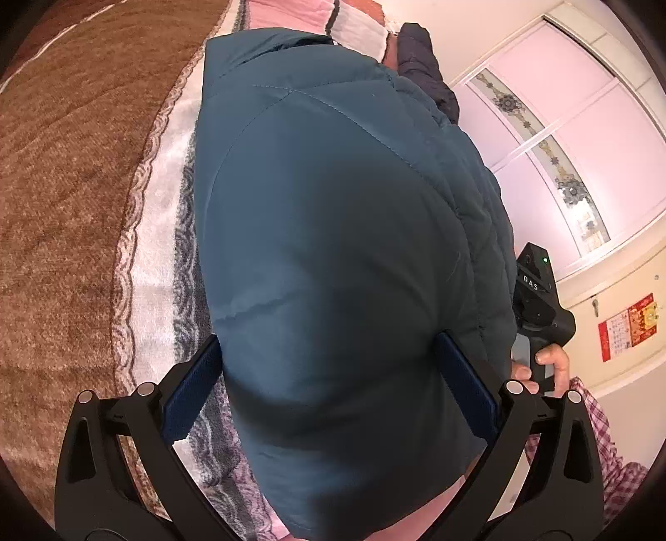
greater camera distance (the spot at column 529, row 227, the dark folded garment @ column 421, row 63): the spot at column 529, row 227
measured depth of the spot at column 454, row 86: 1.62 m
the spot at column 415, row 58 range from camera: 0.86 m
depth of the spot at column 507, row 177: 1.48 m
camera-to-spot at column 508, row 109 distance: 1.35 m
the spot at column 529, row 133 distance to camera: 1.26 m
